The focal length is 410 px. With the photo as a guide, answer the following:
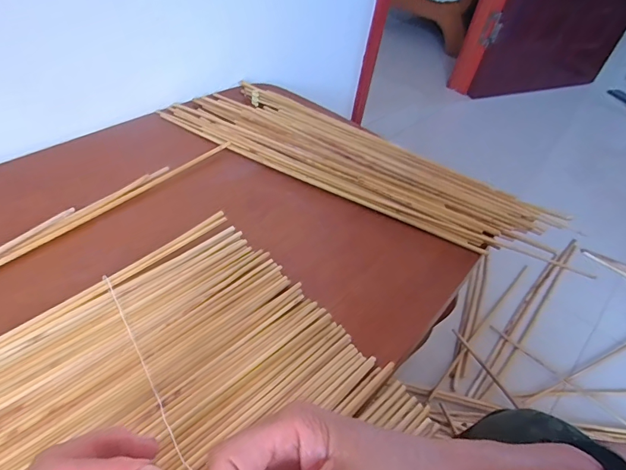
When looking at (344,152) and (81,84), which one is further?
(81,84)

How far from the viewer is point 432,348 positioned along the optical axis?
3.018 ft

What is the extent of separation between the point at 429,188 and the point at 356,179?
0.354ft

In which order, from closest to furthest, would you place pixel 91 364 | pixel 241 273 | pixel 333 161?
pixel 91 364 < pixel 241 273 < pixel 333 161

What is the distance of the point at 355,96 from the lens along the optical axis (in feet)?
3.726

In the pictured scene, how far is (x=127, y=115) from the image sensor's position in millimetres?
1133

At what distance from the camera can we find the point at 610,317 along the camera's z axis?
1045 mm

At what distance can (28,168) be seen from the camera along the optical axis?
1.806 feet

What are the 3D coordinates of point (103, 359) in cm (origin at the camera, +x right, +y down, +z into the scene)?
(-20.2, 12.0, 38.2)

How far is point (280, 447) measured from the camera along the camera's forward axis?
0.198m

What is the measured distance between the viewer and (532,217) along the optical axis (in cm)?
59.7

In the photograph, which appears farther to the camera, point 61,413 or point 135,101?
point 135,101

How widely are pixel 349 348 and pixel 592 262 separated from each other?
3.437ft

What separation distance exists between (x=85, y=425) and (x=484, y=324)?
848 millimetres

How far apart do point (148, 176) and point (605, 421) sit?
3.134 ft

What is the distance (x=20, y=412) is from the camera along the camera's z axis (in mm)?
341

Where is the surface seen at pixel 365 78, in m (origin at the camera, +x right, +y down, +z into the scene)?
(0.141, -0.422, 1.115)

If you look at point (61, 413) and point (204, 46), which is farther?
point (204, 46)

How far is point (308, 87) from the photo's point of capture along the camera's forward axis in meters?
1.127

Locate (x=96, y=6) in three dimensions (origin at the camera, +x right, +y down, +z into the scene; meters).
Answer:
(-0.541, -0.569, 0.989)

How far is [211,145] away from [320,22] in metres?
0.580

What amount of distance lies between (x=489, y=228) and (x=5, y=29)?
1188 millimetres

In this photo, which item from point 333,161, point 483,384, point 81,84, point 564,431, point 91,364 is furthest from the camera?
point 81,84
